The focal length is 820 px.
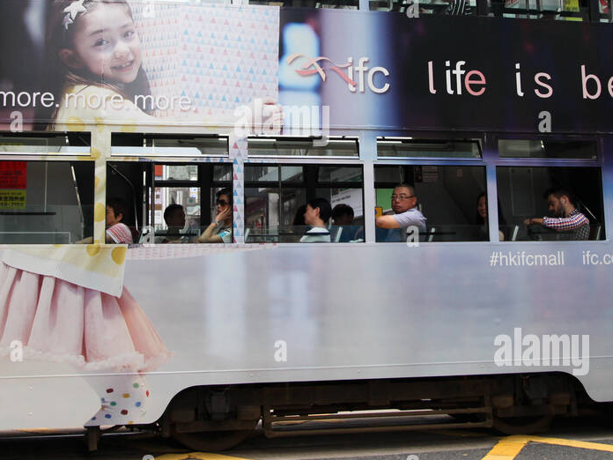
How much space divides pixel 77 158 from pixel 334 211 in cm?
202

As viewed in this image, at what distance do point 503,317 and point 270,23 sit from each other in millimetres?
3012

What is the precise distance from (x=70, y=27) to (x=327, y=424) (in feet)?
14.6

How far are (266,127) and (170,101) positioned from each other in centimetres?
76

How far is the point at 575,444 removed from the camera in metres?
6.93

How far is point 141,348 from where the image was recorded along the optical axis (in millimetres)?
6118

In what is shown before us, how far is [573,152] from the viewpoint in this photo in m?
7.02

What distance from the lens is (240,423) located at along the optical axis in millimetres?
6492

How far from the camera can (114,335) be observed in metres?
6.09

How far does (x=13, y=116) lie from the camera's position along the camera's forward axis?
5.95m

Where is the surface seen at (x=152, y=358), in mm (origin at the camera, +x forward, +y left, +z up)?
(6134, 1136, -938)

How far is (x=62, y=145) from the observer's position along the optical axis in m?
6.00

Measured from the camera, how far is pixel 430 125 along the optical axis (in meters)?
6.64

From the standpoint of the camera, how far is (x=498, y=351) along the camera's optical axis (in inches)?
267

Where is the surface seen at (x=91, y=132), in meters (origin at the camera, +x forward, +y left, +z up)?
(6.02, 1.60, 0.72)

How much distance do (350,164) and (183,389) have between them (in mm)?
2125

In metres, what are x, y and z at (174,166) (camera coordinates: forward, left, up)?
(6.25, 1.01, 0.48)

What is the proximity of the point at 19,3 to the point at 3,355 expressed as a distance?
103 inches
